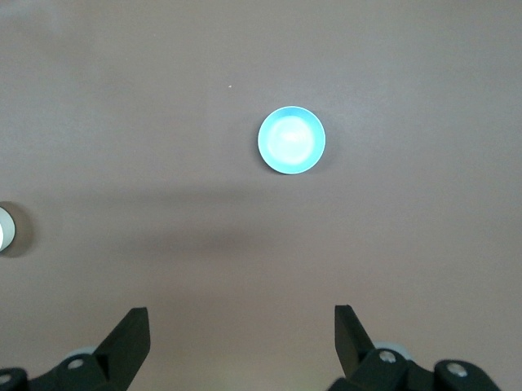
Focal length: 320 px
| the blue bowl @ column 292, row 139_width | 12.2 cm |
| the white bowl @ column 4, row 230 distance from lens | 61.2 cm |
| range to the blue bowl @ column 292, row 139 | 59.5 cm |
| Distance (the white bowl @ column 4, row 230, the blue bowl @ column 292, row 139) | 58.8 cm |
